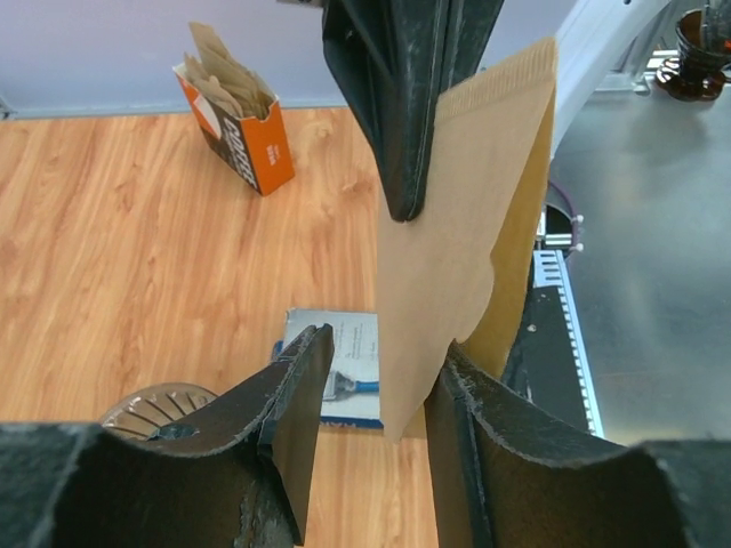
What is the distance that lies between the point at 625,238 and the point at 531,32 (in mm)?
340

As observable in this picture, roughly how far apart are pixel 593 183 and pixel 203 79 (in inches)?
19.63

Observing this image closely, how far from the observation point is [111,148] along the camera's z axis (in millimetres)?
721

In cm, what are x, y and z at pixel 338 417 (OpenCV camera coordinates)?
(-2.6, 13.8, 47.6)

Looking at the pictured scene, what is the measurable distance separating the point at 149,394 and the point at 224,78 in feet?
1.27

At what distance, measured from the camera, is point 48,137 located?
2.432 feet

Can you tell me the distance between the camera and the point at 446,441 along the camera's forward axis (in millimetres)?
98

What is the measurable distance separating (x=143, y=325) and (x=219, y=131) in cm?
25.5

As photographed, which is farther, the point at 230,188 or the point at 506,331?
the point at 230,188

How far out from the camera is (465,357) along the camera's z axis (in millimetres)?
115

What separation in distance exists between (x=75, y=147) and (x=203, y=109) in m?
0.25

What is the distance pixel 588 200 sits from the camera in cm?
62.4

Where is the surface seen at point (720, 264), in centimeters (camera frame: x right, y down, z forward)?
(41.7, -1.1, 56.6)

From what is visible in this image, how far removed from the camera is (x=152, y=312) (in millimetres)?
580

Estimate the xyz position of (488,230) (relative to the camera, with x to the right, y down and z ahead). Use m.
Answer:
(0.029, -0.010, 0.114)

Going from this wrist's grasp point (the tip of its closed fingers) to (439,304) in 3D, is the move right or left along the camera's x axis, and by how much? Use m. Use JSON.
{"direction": "right", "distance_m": 0.018}

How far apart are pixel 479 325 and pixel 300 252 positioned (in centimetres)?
50.2

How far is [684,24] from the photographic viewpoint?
0.65 metres

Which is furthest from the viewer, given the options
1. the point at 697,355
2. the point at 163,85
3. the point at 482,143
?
the point at 163,85

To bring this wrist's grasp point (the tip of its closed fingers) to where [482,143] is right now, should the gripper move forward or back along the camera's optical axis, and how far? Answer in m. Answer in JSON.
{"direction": "back", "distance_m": 0.032}

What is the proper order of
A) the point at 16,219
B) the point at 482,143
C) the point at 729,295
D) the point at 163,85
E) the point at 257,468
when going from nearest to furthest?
the point at 257,468 < the point at 482,143 < the point at 729,295 < the point at 16,219 < the point at 163,85

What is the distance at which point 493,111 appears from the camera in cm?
11.1

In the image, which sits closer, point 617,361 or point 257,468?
point 257,468

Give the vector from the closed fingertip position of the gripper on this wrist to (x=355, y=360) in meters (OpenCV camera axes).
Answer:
(-0.012, 0.069, 0.353)

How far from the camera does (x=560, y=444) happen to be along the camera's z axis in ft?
0.22

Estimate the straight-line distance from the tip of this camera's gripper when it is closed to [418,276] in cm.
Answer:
2.3
